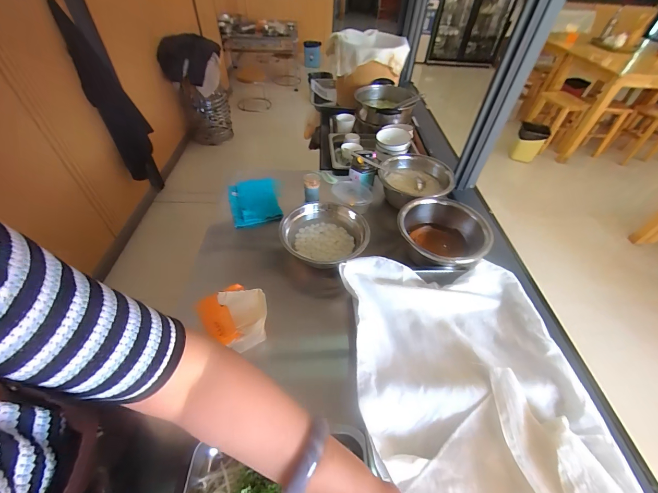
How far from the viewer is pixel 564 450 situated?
419 mm

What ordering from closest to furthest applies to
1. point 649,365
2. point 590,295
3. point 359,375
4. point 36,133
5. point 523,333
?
1. point 359,375
2. point 523,333
3. point 36,133
4. point 649,365
5. point 590,295

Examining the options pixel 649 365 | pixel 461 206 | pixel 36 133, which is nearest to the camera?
pixel 461 206

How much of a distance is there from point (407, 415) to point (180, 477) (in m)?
0.609

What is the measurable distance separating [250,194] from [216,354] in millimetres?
668

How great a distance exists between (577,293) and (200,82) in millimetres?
3270

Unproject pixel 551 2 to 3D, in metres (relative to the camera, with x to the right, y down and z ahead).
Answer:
(0.466, -0.510, 0.617)

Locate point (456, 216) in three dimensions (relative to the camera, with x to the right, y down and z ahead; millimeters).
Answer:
(337, -81, 780)

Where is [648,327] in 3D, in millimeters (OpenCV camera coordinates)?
(1982, 502, 1834)

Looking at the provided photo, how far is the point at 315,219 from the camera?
792 millimetres

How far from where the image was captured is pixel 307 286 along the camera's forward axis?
77.6 centimetres

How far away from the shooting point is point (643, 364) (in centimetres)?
174.9

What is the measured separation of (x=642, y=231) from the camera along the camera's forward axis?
2.014 meters

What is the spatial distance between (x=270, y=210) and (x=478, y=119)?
629 mm

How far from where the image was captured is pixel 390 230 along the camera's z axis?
96.3 cm

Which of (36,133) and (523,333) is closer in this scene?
(523,333)

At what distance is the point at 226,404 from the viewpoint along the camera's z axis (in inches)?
10.98

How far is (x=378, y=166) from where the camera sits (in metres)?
0.876

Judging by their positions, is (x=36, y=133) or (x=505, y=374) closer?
(x=505, y=374)

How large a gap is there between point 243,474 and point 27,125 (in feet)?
5.084

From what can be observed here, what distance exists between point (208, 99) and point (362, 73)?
65.94 inches

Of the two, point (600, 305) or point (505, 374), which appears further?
point (600, 305)

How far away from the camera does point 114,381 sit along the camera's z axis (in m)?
0.221
